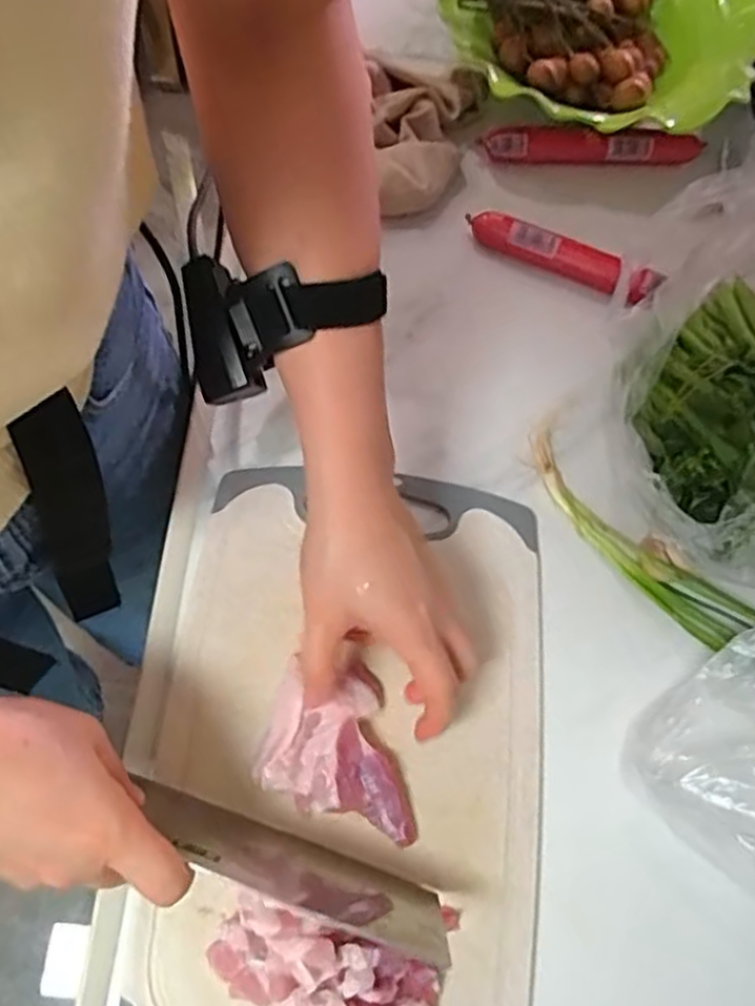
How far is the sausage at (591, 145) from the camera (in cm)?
57.7
